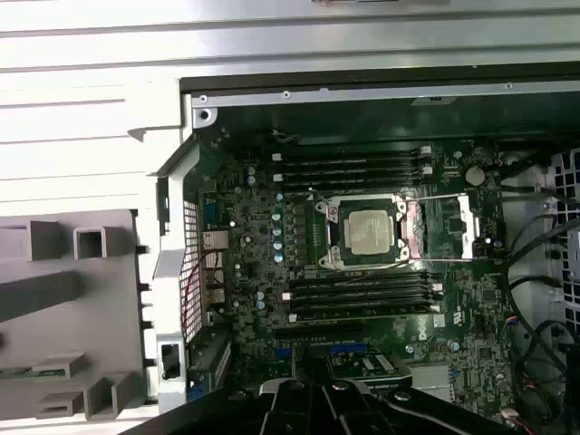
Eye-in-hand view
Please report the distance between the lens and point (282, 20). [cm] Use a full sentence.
The distance from the camera to point (282, 20) is 19 cm.
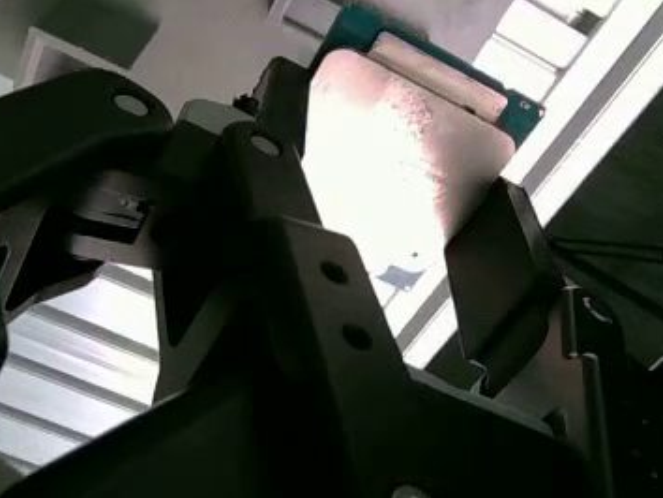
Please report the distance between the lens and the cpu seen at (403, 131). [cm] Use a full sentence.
The distance from the camera to the cpu seen at (403, 131) is 15 cm.
